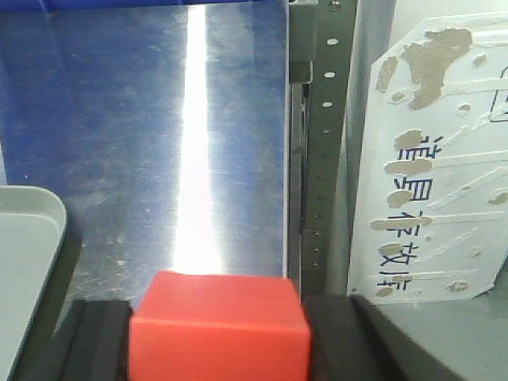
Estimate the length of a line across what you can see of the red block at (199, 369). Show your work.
Actual size ≈ 3.3 cm
Edges: (128, 368), (309, 372)
Size in the image = √((309 - 128)² + (372 - 368)²) = 181 px
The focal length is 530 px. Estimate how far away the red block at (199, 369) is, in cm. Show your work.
Depth = focal length · actual size / size in the image = 530 · 3.3 / 181 = 9.7 cm
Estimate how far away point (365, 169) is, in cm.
84.0
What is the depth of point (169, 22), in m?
0.471
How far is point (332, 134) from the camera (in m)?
0.755
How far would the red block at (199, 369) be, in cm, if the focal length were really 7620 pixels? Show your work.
Depth = focal length · actual size / size in the image = 7620 · 3.3 / 181 = 138.9 cm
